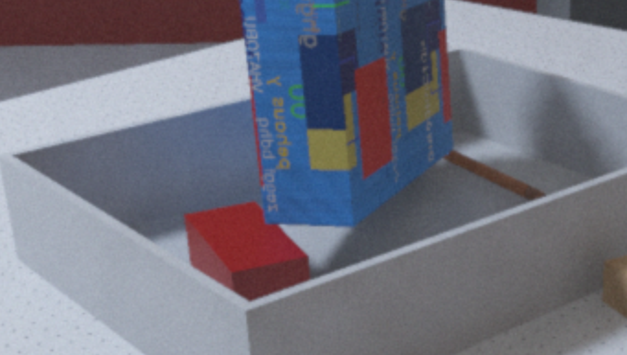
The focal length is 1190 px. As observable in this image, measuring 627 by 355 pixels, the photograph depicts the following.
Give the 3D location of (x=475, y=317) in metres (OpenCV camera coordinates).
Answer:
(0.093, 0.081, 0.684)

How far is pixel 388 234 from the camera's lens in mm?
842

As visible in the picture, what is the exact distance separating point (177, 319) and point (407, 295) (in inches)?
4.88

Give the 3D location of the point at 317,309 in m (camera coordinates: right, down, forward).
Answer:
(0.002, 0.068, 0.614)

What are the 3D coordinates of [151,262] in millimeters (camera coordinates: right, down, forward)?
(-86, 46, 664)

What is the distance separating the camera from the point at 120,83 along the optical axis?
4.057 ft

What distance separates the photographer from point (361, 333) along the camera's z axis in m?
0.64

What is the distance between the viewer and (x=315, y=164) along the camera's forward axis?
0.76 meters

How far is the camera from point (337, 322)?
62.4 cm

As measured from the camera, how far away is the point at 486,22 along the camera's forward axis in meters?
1.41

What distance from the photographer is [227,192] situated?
3.028 ft

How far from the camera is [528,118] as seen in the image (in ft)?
3.17

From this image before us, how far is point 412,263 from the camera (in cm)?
64.4
